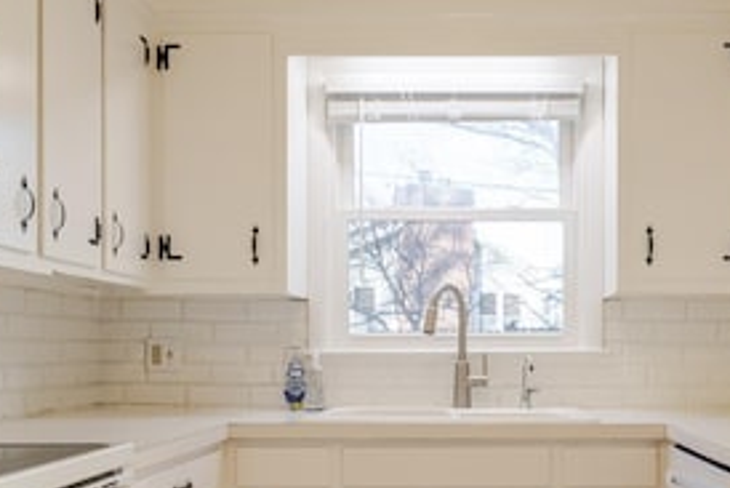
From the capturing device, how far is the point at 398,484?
257 cm

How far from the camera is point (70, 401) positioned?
10.1 feet

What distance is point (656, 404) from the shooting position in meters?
3.11

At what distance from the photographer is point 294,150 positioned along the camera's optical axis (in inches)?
126

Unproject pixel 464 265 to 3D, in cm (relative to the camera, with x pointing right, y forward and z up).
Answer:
(37, 341, -8)

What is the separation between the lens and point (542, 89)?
340 centimetres

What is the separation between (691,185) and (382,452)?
1.30 meters

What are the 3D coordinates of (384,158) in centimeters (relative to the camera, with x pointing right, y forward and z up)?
(8, 351, 30)

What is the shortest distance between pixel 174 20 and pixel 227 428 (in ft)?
4.38

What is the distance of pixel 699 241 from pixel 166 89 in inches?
69.1

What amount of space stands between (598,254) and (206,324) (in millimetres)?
1393

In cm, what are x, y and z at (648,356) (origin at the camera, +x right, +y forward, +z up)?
(99, 314, -39)

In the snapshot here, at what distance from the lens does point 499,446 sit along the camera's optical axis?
2546mm

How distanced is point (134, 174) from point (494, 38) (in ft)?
3.88

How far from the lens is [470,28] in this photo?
3.02 metres

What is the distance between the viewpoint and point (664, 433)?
2469 mm

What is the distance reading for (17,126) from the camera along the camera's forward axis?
227 cm

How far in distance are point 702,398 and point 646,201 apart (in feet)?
2.44
